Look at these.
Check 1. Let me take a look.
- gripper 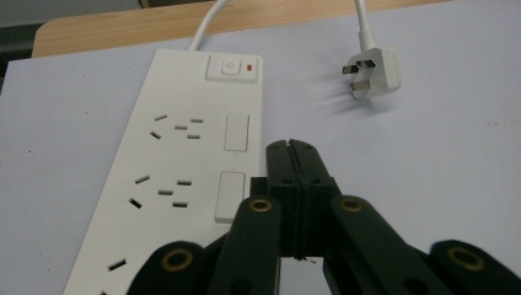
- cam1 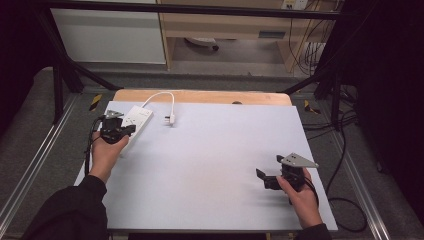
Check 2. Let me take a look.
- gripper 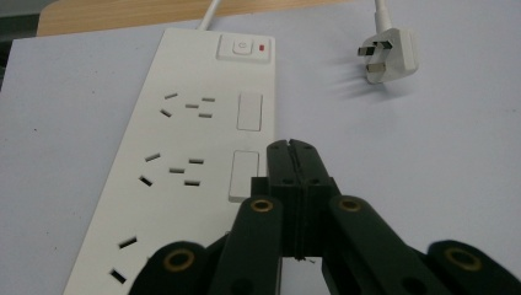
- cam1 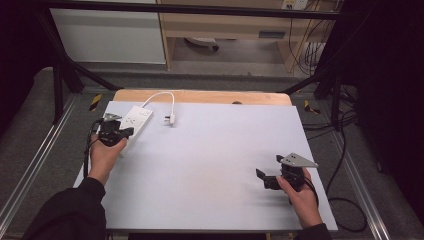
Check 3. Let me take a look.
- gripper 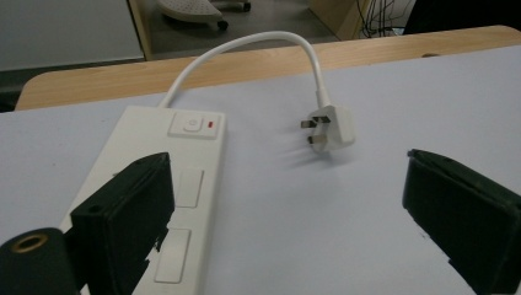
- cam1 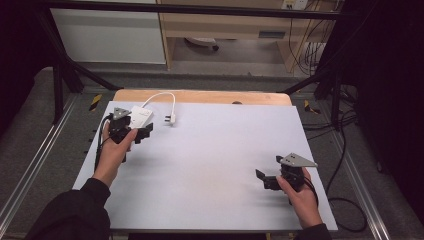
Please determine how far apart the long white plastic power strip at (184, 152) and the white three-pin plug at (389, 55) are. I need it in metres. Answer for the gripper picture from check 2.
0.162
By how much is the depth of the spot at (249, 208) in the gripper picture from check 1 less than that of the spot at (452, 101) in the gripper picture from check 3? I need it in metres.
0.237
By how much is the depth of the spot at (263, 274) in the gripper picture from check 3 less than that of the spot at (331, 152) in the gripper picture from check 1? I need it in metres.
0.029
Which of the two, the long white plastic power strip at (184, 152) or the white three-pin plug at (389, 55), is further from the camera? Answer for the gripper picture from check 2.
white three-pin plug
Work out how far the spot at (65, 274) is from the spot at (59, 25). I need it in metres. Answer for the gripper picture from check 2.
0.252
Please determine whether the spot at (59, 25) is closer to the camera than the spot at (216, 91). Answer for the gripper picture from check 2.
nope
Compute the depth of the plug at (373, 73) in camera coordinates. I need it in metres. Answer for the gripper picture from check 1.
0.203
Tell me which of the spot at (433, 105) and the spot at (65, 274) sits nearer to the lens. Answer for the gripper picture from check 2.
spot at (65, 274)
